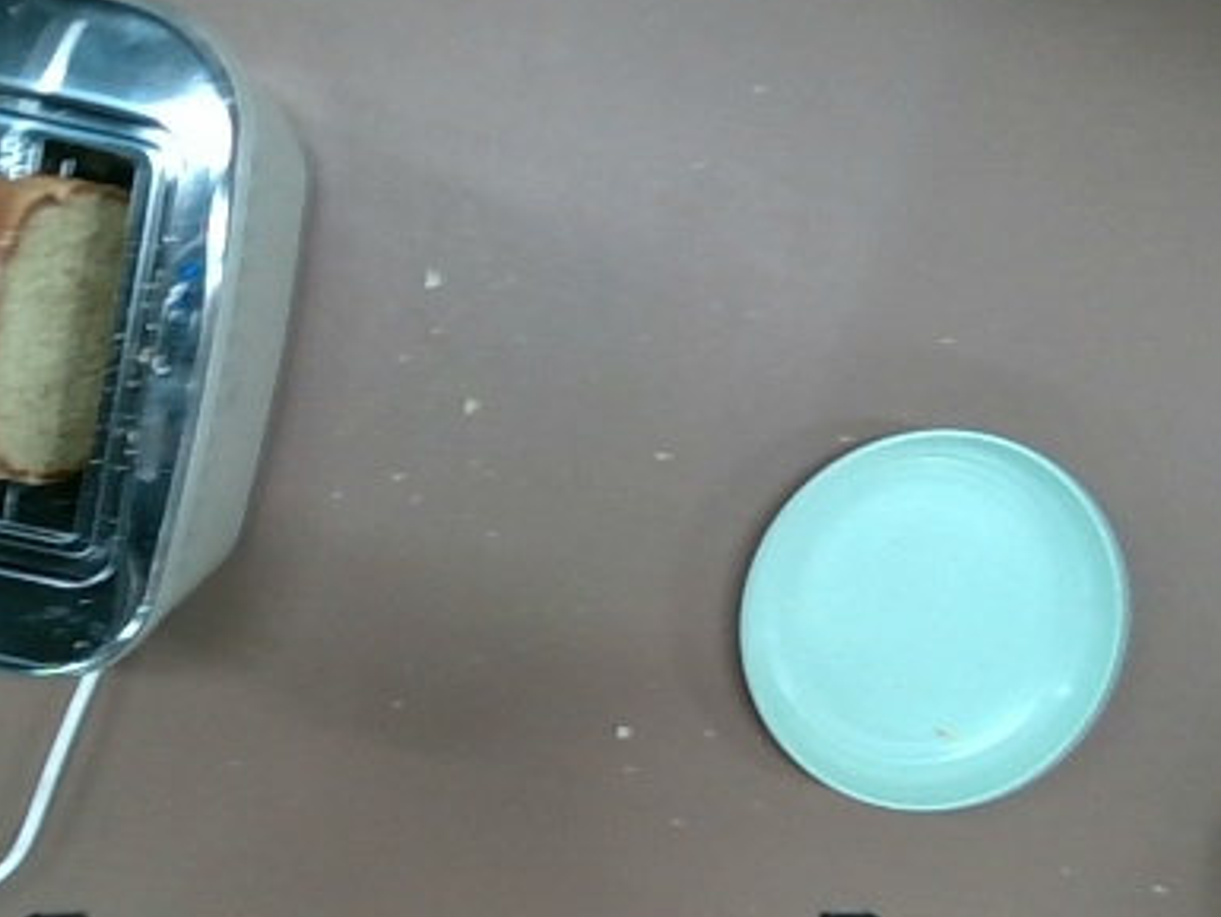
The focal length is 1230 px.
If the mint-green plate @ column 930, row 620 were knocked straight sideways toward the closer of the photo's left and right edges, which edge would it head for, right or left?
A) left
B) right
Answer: B
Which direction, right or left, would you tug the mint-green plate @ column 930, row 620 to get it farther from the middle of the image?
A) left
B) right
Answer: B
